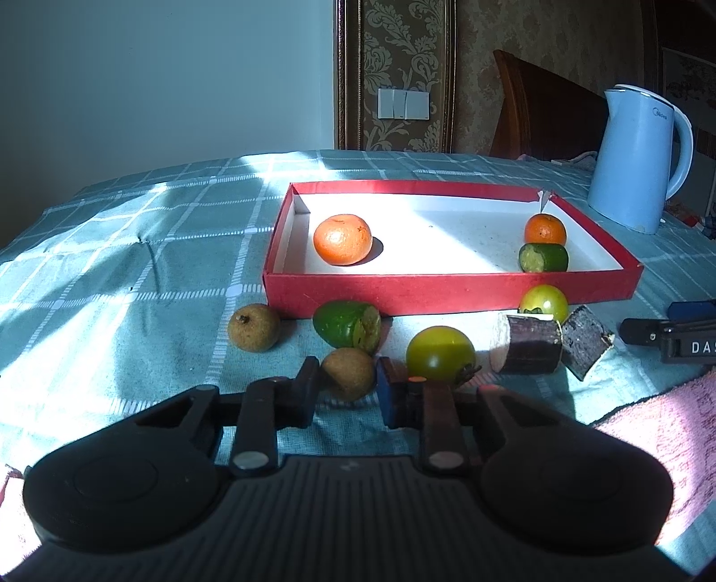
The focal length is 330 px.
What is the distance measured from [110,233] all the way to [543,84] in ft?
4.75

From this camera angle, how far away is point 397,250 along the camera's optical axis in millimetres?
283

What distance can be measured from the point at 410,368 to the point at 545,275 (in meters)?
0.12

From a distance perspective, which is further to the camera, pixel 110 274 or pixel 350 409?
pixel 110 274

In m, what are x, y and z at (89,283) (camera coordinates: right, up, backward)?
(-0.238, 0.000, -0.239)

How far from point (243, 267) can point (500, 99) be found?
1.23 meters

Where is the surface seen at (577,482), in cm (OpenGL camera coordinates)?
(4.4, -3.8, -4.4)

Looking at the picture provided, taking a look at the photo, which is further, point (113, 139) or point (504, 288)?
point (113, 139)

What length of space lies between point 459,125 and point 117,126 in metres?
1.07

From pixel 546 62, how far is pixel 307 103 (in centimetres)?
112.1

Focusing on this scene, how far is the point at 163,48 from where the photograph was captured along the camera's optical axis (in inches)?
23.13

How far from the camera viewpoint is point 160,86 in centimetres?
64.0

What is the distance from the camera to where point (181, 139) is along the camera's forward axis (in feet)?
2.42

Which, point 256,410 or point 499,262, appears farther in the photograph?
point 499,262

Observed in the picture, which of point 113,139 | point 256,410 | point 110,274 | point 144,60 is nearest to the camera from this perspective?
point 256,410

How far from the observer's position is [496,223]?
34.0 centimetres

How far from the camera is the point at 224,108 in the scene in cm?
73.7

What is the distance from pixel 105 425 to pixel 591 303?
1.136 ft

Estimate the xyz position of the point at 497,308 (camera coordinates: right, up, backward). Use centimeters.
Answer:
(10.1, -1.7, -21.1)

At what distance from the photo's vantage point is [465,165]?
1.941ft

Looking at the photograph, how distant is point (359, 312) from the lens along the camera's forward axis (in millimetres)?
170

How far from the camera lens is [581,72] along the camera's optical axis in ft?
3.71

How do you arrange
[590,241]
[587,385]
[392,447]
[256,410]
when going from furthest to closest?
[590,241] → [587,385] → [392,447] → [256,410]
